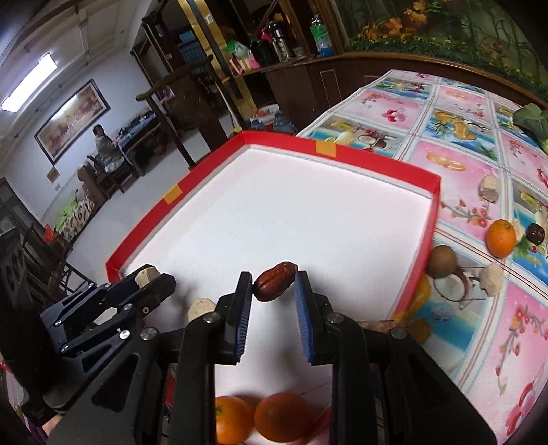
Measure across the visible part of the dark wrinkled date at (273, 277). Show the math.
Physical span ≈ 1.6 cm
Opposite edges: (267, 270), (284, 291)
Apparent span = √((284 − 267)² + (291 − 270)²) = 27 px
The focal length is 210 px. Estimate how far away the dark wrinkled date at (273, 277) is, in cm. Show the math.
Distance from the camera = focal length × physical span ÷ apparent span = 210 × 1.6 ÷ 27 = 12.4 cm
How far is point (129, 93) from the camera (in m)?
3.182
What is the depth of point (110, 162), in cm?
264.4
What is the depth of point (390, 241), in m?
0.146
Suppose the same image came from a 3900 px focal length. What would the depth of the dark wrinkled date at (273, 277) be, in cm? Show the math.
Distance from the camera = focal length × physical span ÷ apparent span = 3900 × 1.6 ÷ 27 = 231.1 cm
